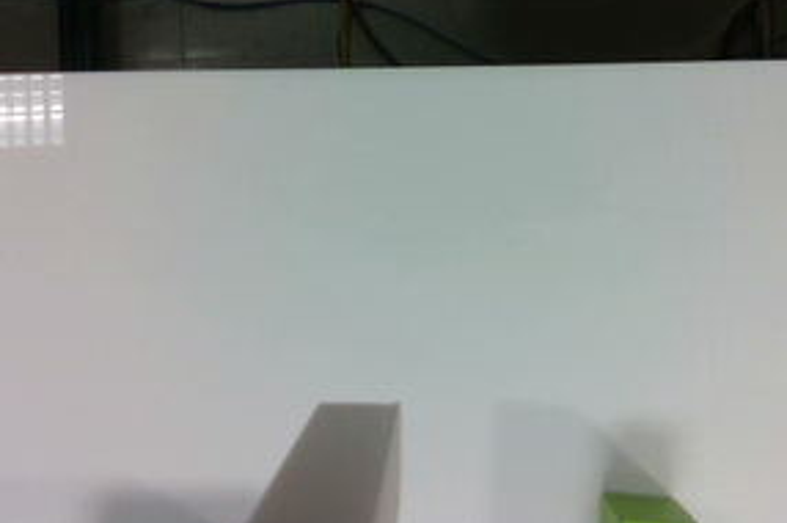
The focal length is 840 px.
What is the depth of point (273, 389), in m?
0.330
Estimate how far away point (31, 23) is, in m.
1.267
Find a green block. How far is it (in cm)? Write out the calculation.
Position in the image: (628, 516)
Edges: (604, 514), (689, 514)
Size in the image = 689 - 604 = 85 px
Physical size ≈ 3.1 cm
Distance from the camera = focal length * physical size / size in the image = 840 * 3.1 / 85 = 30.6 cm
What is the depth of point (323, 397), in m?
0.330
